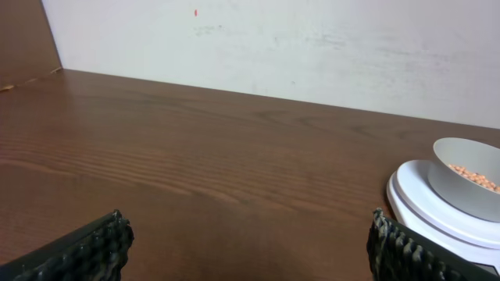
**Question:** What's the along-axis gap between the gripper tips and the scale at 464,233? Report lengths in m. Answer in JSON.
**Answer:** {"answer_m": 0.132}

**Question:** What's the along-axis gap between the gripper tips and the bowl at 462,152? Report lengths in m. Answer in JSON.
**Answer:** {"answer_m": 0.234}

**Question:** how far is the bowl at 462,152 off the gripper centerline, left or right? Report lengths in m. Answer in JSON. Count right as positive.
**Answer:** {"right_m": 0.291}

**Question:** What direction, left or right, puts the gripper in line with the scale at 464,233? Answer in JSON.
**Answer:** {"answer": "right"}

